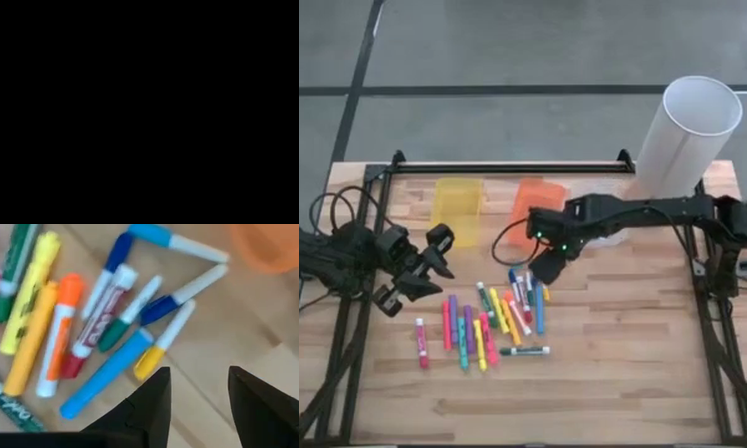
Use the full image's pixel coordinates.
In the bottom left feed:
**Question:** How far does the dark-blue-capped white pen at [184, 292] sit from the blue marker at [104, 385] (cm)? Just the number.
**Answer:** 11.2

**Question:** the blue marker at [104, 385], width
Report lengths in cm. Just the number.
**Answer:** 1.7

**Question:** Camera distance of the blue marker at [104, 385] (cm)? Just the number.
**Answer:** 23.2

**Question:** depth of the dark-blue-capped white pen at [184, 292]
Report lengths in cm. Just the number.
**Answer:** 21.6

